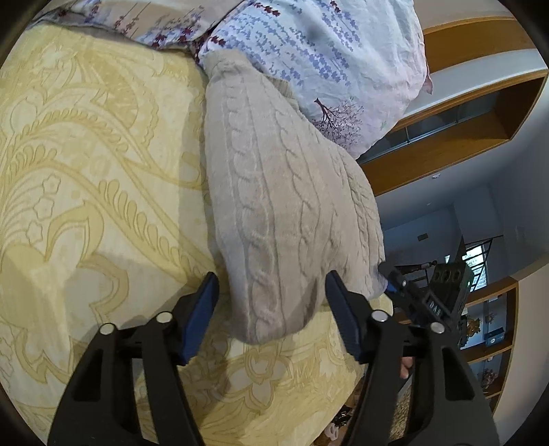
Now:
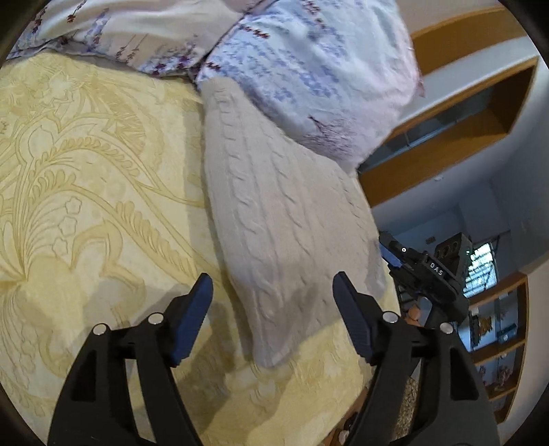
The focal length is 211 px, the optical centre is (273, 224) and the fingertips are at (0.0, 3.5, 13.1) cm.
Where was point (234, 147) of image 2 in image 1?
[238, 119]
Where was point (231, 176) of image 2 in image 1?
[232, 151]
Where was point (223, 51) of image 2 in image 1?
[230, 26]
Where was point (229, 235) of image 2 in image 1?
[225, 219]
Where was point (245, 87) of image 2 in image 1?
[251, 62]
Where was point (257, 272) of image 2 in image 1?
[254, 261]
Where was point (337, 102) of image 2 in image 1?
[346, 88]
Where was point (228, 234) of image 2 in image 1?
[224, 218]
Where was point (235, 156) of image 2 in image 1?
[238, 130]
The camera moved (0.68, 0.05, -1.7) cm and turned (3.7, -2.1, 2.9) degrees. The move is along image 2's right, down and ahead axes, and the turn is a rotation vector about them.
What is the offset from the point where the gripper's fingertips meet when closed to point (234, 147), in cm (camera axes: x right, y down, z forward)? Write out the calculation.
Match in image 1: (238, 119)
Lens distortion: too large to triangulate
Estimated depth: about 14.6 cm
Right of the camera: about -2.9 cm
Down from the camera: about -5.7 cm
Offset = (right, down, depth) - fingertips = (-2.9, -5.7, 14.6) - (0.0, 3.5, 13.1) = (-2.9, -9.2, 1.5) cm
Between the fingers? no
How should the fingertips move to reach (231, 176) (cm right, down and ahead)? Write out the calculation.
Match in image 1: (232, 151)
Lens distortion: small
With the camera's turn undone = (232, 151) rotated by (-3.7, 2.1, -2.9) degrees = (237, 168)
Disparity in y = 168 - 176 = -8 px, too small to triangulate
Estimated depth: about 13.4 cm
Right of the camera = (x - centre x) * depth / focal length = (231 - 273) * 13.4 / 211 = -2.7 cm
Down from the camera = (y - centre y) * depth / focal length = (176 - 224) * 13.4 / 211 = -3.0 cm
Offset = (right, down, depth) - fingertips = (-2.7, -3.0, 13.4) - (0.0, 3.5, 13.1) = (-2.7, -6.5, 0.3) cm
Between the fingers? no
